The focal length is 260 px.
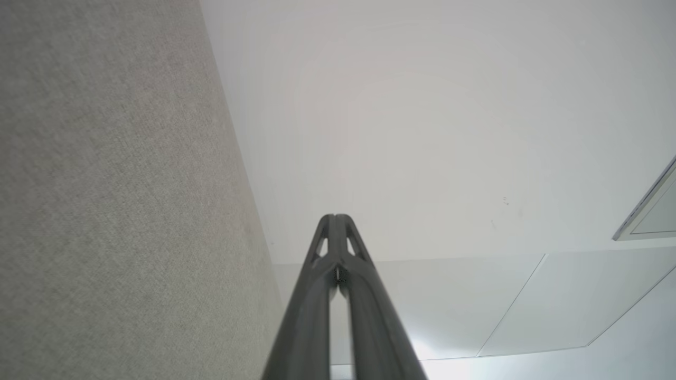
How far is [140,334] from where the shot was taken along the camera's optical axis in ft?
0.581

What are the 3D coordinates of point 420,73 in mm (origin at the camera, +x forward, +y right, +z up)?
(358, 124, 155)

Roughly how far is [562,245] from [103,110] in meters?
0.788

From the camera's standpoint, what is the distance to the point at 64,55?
0.134 m

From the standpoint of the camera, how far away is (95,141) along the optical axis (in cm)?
15.2

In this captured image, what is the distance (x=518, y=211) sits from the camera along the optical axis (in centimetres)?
49.3

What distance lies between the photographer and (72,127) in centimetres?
13.8

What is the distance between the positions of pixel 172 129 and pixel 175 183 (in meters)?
0.047

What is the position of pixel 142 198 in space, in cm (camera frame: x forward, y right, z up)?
(18.7, -14.0, -1.1)

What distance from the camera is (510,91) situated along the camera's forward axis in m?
0.367

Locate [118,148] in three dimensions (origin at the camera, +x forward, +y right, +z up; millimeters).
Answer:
(168, -142, 23)

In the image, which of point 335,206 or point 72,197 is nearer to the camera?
point 72,197

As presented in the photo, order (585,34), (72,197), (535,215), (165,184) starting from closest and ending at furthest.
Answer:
(72,197)
(165,184)
(585,34)
(535,215)

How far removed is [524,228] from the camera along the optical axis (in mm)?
519

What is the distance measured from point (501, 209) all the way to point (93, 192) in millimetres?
586

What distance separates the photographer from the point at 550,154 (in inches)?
16.66

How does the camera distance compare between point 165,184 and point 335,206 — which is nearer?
point 165,184

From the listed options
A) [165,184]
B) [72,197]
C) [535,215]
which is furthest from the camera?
[535,215]

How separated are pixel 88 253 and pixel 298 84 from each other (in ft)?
1.000

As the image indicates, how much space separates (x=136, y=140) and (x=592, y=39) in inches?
21.44

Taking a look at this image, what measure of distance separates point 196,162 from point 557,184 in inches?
23.13

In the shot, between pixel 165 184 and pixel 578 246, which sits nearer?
pixel 165 184

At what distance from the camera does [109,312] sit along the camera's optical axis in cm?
15.5
